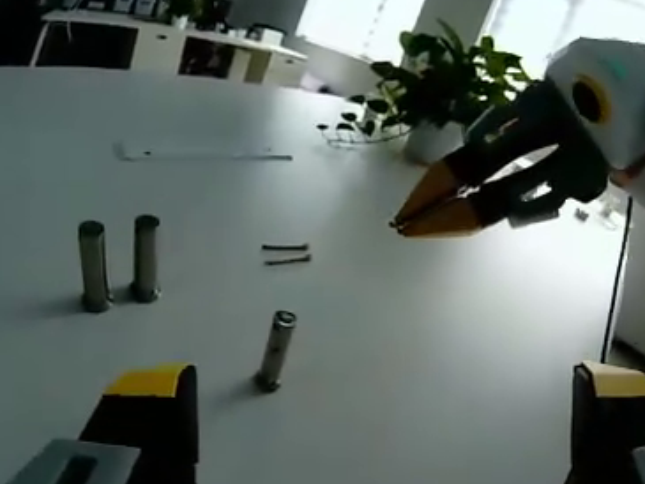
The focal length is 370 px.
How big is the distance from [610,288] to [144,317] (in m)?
0.74

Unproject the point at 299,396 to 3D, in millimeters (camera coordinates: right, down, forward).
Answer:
(-18, 104, 238)

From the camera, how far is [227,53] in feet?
11.59

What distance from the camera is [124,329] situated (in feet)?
0.77

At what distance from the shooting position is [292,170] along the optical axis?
580 mm

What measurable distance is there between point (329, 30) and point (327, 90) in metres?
0.73

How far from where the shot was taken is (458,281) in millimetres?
432

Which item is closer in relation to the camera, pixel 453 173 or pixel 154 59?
pixel 453 173

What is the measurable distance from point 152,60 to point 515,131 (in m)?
2.93

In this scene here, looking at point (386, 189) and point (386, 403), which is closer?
point (386, 403)

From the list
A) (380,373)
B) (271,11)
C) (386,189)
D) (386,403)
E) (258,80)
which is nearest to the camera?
(386,403)

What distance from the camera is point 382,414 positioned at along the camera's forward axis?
0.791 ft

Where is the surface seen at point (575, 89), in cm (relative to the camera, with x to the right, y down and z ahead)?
(12.8, -7.8, 14.9)

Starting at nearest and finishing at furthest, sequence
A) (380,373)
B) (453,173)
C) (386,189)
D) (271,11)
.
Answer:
(453,173)
(380,373)
(386,189)
(271,11)

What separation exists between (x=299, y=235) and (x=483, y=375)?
0.795 ft

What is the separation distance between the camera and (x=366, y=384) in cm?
26.4

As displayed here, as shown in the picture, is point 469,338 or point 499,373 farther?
point 469,338

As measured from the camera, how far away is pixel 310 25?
12.445 ft

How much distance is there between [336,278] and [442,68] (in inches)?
26.29

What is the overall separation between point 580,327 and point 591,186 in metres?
0.34

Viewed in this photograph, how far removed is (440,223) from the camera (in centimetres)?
20.9

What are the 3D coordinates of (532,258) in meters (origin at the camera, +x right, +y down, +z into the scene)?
(0.355, 0.035, 0.566)

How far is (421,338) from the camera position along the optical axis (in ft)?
1.07
